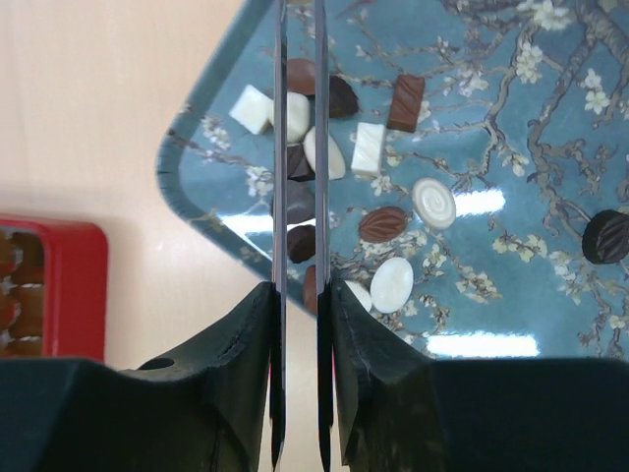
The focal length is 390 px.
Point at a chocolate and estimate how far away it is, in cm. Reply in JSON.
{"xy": [409, 86], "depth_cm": 26.0}
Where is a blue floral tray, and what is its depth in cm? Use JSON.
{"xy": [523, 130], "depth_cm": 26.1}
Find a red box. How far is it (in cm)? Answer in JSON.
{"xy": [73, 274], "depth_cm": 29.4}
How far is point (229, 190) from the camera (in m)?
0.305
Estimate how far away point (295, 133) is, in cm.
27.3
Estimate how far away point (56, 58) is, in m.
0.335
